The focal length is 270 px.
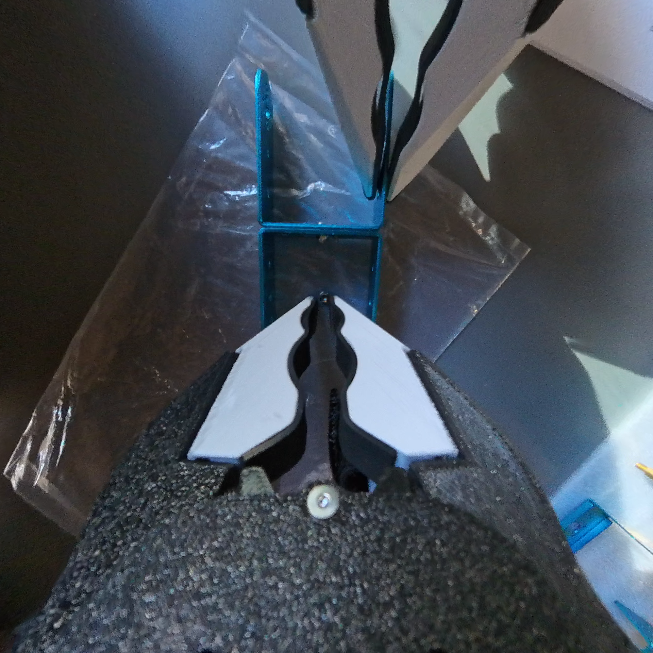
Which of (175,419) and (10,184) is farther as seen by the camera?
(10,184)

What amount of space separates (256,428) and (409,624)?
1.79 inches

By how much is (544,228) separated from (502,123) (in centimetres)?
5.7

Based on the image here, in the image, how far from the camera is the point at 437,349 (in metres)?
0.162

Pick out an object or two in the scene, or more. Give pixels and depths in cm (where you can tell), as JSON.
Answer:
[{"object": "clear plastic bag", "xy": [198, 268]}, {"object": "dark worktop", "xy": [88, 123], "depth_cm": 13.6}]

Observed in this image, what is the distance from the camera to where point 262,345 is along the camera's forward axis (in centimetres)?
9.8

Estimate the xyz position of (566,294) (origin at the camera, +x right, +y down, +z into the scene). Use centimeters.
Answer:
(13.5, -1.8, 15.4)

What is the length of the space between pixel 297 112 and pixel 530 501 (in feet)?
0.562

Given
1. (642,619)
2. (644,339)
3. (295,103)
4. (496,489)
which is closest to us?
(496,489)

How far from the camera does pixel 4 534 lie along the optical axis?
0.189 m

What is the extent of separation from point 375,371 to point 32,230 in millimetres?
195

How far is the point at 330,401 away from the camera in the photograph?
168 millimetres

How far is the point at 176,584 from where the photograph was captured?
0.042m

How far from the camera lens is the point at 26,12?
0.415 feet

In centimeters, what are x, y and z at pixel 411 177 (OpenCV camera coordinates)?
(3.6, -6.4, 11.7)

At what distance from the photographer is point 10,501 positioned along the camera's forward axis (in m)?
0.183

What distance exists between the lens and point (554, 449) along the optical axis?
17.4 cm

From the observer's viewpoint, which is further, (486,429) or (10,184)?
(10,184)
